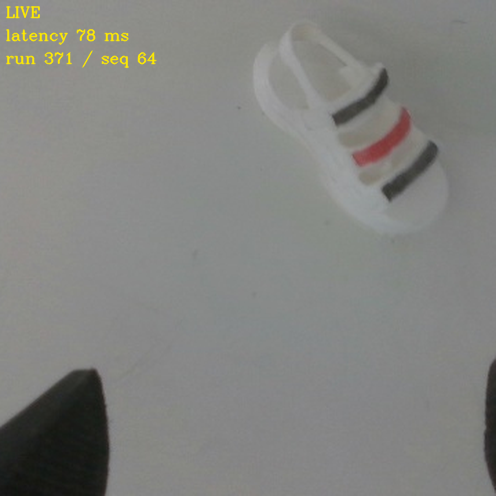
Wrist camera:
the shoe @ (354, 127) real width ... 5.0 cm
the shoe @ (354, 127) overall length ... 12.6 cm
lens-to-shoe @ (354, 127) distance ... 31.1 cm
